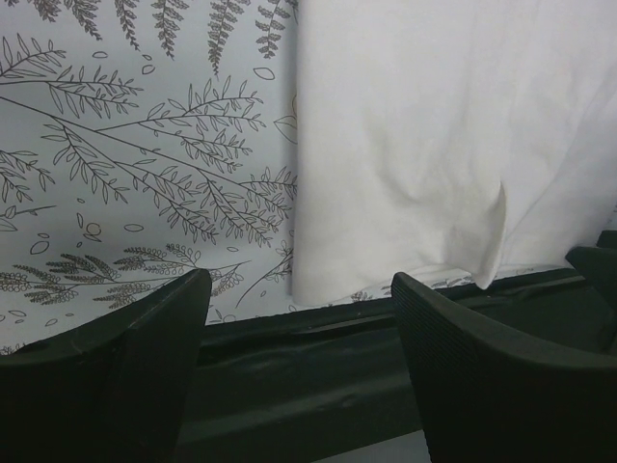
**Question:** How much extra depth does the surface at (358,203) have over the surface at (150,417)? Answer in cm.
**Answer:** 10.5 cm.

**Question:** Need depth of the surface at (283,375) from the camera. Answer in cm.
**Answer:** 24.4 cm.

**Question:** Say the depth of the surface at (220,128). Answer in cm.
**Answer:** 16.3 cm.

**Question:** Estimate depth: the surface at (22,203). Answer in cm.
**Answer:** 15.3 cm.

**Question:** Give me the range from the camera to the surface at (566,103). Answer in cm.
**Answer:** 20.6 cm.

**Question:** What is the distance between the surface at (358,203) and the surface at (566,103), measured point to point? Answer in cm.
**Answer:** 12.9 cm.

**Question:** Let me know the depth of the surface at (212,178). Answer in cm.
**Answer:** 17.2 cm.

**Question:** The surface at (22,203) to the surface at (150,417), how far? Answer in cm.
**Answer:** 11.2 cm.

